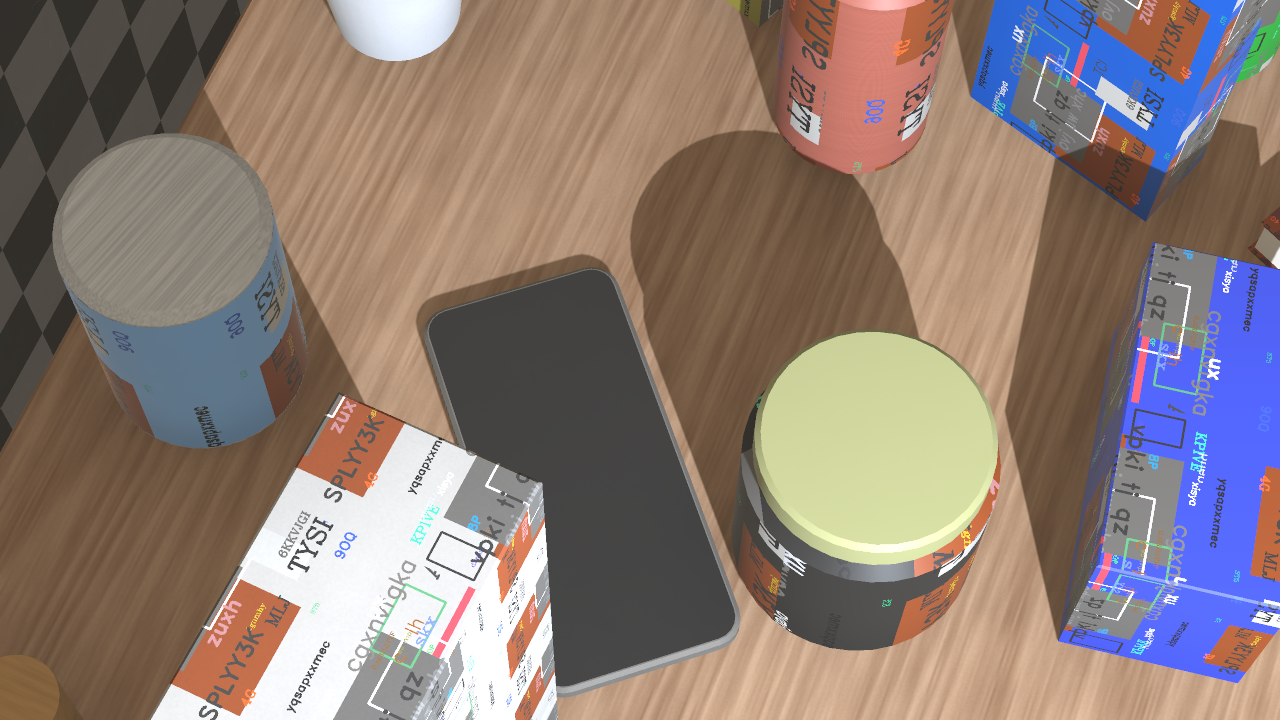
Q1. how far is the jar seen at (864, 489) from the phone seen at (598, 467) in real life
A1. roughly 0.132 m

Q2. From the camera, how far is the point at (779, 352)?
A2. roughly 0.916 m

Q3. What's the camera's distance to the can seen at (183, 288)?
A3. roughly 0.802 m

Q4. Looking at this photo, would you say the point at (810, 482) is nearer to the camera than the point at (312, 369)? Write 1 for yes and 0 for no.
A4. 1

Q5. What depth would a depth sensor at the camera report for the jar seen at (864, 489)?
A5. roughly 0.789 m

Q6. How far back from the lens is the phone seen at (598, 467)?
A6. roughly 0.887 m

